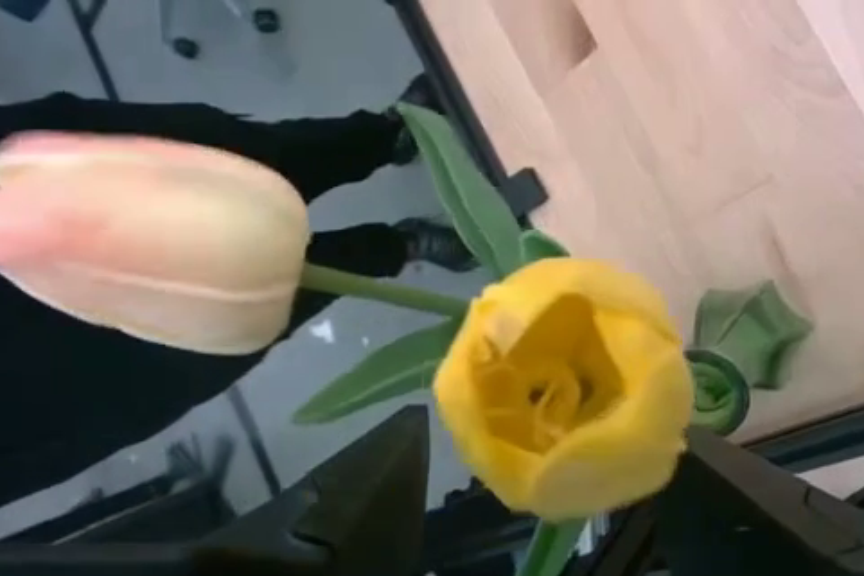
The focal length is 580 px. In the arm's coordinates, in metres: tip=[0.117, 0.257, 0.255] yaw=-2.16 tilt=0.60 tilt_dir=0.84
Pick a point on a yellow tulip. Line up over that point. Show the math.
Yellow tulip: pixel (563, 388)
Going straight down, the gripper lands at: (774, 251)
Gap right in the image ≈ 0.019 m (as if seen from straight overhead; perspective puts the point's pixel left of the landing spot)
Gap up in the image ≈ 0.021 m (as if seen from straight overhead; perspective puts the point's pixel below the landing spot)
Image right, in the arm's axes = (cos(yaw), sin(yaw)) = (cos(-2.16), sin(-2.16)) = (-0.556, -0.831)
Image up, in the arm's axes = (-sin(yaw), cos(yaw)) = (0.831, -0.556)
Move = gap right × image right + gap up × image up = 0.019 × (-0.556, -0.831) + 0.021 × (0.831, -0.556) = (0.007, -0.027) m
New position = tip + move = (0.117, 0.257) + (0.007, -0.027) = (0.124, 0.230) m
Distance to move = √(0.007² + (-0.027)²) = 0.028 m
Already lined up (within 0.02 m)? 0.028 ≥ 0.02, so no
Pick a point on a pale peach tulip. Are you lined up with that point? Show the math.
Pale peach tulip: pixel (141, 234)
Going straight down, the gripper lands at: (774, 251)
Gap right in the image ≈ -0.043 m
Gap up in the image ≈ 0.037 m
Image right, in the arm's axes = (cos(yaw), sin(yaw)) = (cos(-2.16), sin(-2.16)) = (-0.556, -0.831)
Image up, in the arm's axes = (-sin(yaw), cos(yaw)) = (0.831, -0.556)
Move = gap right × image right + gap up × image up = -0.043 × (-0.556, -0.831) + 0.037 × (0.831, -0.556) = (0.055, 0.015) m
New position = tip + move = (0.117, 0.257) + (0.055, 0.015) = (0.172, 0.272) m
Distance to move = √(0.055² + 0.015²) = 0.057 m
Lined up (within 0.02 m)? 0.057 ≥ 0.02, so no
